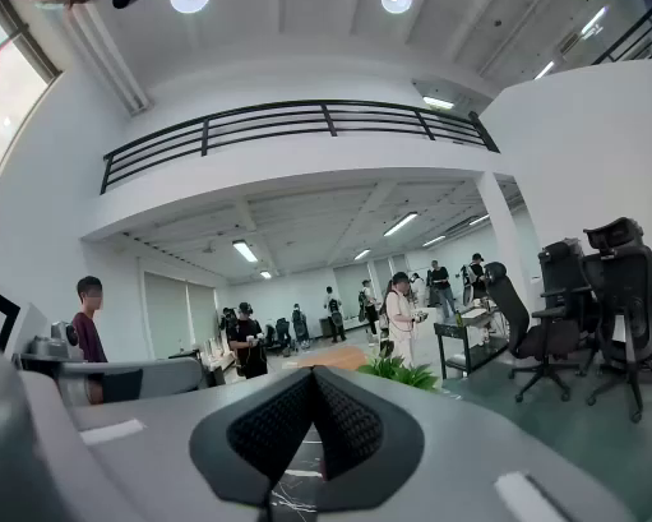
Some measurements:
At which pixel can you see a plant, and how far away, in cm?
(x=403, y=372), 52 centimetres
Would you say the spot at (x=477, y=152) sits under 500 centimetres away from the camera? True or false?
True.
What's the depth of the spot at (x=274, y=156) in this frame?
179 centimetres.
